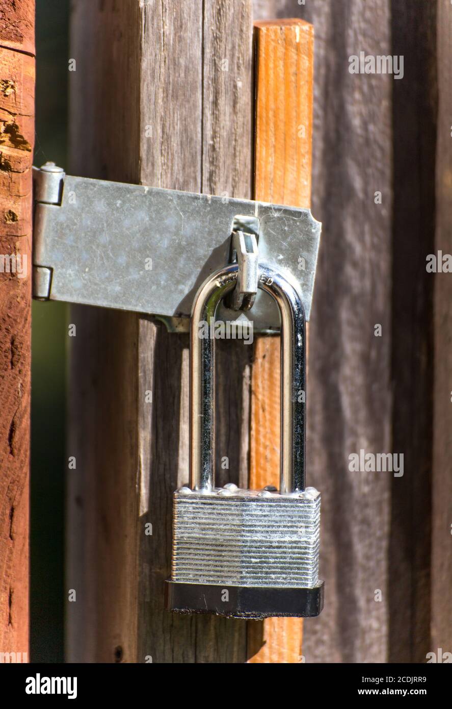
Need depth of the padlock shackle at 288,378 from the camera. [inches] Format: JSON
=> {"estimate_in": 11.4}
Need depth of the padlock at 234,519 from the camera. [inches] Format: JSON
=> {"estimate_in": 11.3}
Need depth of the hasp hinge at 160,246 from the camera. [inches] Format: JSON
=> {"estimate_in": 11.8}
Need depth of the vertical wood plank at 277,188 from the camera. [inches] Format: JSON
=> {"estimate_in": 12.4}
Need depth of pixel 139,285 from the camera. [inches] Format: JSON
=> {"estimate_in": 11.8}
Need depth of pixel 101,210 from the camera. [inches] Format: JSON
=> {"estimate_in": 11.7}
